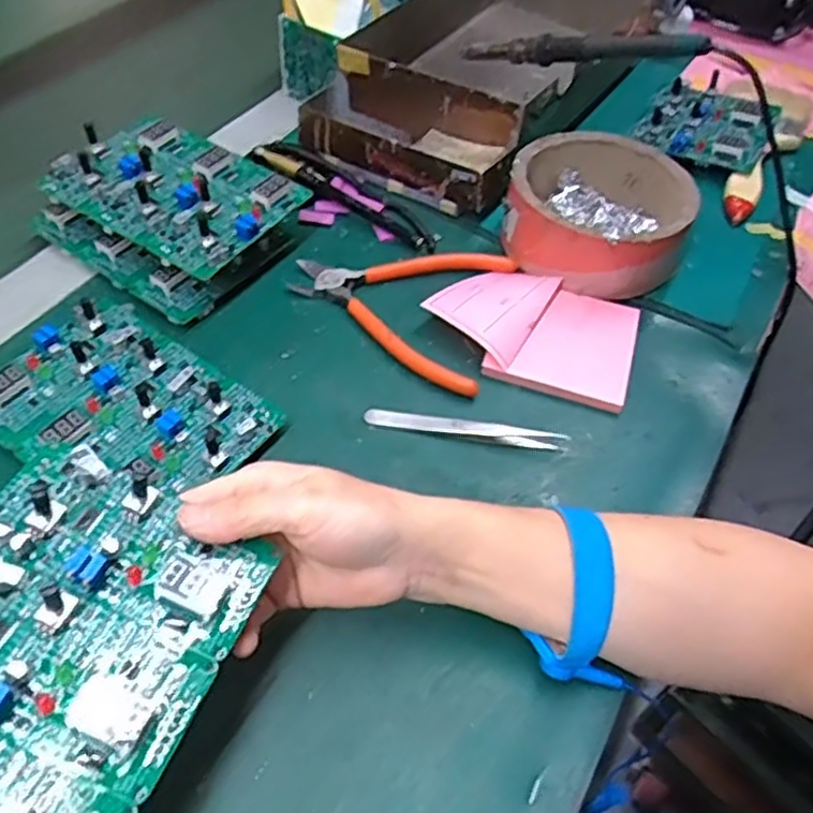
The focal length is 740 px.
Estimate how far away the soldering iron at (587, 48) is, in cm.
54.9
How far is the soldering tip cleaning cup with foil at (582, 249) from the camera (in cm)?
51.1
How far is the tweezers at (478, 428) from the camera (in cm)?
42.0
